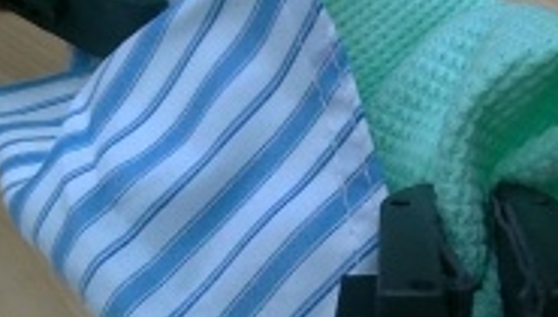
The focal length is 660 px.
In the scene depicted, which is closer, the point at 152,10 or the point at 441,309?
the point at 441,309

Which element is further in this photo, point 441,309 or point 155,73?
point 155,73

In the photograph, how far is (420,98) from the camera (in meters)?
0.098

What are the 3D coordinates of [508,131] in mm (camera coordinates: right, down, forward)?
(34, -4, 93)

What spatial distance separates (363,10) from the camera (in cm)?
11.9

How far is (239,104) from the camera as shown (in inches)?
4.23

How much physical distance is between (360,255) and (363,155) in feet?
0.049

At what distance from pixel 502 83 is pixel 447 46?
0.044 ft

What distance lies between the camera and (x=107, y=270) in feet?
0.363

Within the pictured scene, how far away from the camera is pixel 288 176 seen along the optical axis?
3.94 inches

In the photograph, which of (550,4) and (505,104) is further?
(550,4)

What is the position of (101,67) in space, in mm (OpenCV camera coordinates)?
(-36, -19, 148)

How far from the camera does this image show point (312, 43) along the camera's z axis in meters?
0.104

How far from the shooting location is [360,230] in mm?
93

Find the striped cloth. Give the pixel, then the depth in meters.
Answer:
[194, 194], 0.106 meters

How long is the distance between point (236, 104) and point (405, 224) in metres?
0.038

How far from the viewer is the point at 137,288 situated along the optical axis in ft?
0.351
